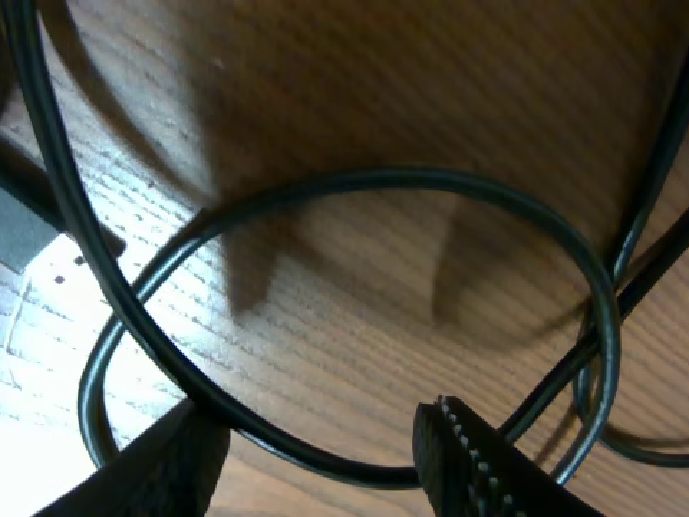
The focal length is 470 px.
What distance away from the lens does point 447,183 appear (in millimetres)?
98

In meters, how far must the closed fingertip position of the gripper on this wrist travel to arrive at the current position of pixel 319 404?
0.032

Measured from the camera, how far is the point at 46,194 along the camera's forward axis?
0.286 ft

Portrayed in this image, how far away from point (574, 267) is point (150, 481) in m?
0.104

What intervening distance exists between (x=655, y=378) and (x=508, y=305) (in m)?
0.061

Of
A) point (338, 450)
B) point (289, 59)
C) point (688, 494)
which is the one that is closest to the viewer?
point (289, 59)

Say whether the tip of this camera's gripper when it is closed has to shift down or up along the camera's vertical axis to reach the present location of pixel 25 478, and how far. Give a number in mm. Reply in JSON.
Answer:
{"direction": "down", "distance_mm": 28}

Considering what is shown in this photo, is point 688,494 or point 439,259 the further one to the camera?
point 688,494

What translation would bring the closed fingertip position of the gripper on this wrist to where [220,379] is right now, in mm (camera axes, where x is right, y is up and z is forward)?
(-26, 3, 23)

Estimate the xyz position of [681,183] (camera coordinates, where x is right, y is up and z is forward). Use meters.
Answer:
(0.077, 0.017, 0.110)

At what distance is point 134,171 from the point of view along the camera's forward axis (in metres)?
0.089

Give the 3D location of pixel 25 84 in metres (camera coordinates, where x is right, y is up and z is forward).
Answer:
(-0.053, 0.029, 0.074)

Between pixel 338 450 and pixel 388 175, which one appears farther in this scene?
pixel 338 450

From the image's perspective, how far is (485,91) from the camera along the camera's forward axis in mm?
93

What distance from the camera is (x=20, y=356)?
0.105 metres

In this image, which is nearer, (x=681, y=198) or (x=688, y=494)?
(x=681, y=198)

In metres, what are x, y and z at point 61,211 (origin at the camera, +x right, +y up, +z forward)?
(-0.056, 0.009, 0.089)

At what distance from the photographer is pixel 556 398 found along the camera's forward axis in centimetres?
14.0

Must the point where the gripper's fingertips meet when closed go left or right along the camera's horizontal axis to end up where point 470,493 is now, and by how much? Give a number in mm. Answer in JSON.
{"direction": "right", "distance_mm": 24}

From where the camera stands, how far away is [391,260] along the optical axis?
0.354 feet

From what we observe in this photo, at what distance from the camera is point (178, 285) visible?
10.2cm

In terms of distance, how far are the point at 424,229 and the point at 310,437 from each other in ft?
0.228

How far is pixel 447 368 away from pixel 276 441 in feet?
0.169

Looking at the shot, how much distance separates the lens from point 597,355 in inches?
5.13

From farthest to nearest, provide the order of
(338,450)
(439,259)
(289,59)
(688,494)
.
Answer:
(688,494) > (338,450) > (439,259) > (289,59)

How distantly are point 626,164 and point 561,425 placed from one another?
8.3cm

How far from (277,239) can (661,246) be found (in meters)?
0.095
